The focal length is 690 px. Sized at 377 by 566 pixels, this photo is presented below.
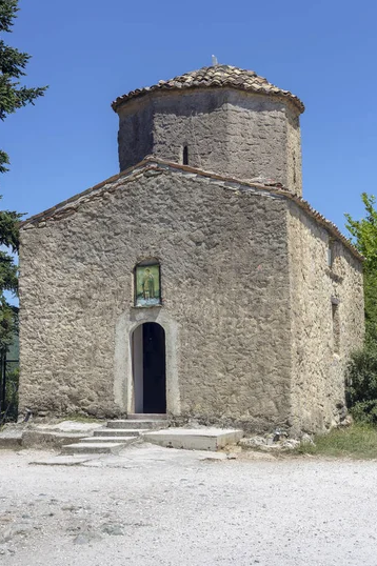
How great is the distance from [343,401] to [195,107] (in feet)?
24.1

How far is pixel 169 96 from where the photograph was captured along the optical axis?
1591 cm

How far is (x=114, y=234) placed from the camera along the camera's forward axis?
13771 mm

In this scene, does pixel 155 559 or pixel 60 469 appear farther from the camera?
pixel 60 469

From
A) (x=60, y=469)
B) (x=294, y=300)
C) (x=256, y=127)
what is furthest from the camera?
(x=256, y=127)

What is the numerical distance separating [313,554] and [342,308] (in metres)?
11.0

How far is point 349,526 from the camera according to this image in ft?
21.6

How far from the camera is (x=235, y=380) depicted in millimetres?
12356

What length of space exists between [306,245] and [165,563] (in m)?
9.05

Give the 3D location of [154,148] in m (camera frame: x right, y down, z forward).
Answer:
(-0.78, -3.07, 15.94)

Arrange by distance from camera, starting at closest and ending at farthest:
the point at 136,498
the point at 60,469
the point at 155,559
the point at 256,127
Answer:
1. the point at 155,559
2. the point at 136,498
3. the point at 60,469
4. the point at 256,127

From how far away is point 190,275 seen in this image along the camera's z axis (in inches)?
514

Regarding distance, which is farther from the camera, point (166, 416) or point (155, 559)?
point (166, 416)

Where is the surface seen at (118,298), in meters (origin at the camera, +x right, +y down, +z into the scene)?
(-1.36, 0.30, 13.52)

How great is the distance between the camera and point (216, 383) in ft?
41.0

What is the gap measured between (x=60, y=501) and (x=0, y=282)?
893cm

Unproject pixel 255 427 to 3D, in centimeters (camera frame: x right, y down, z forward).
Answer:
(117, 253, 1210)

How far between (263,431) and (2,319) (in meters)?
6.60

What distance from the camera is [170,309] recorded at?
13.2 meters

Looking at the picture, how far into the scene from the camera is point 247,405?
12210 millimetres

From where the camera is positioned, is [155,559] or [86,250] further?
[86,250]

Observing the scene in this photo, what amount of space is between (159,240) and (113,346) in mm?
2242

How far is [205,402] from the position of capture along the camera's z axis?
41.2 feet
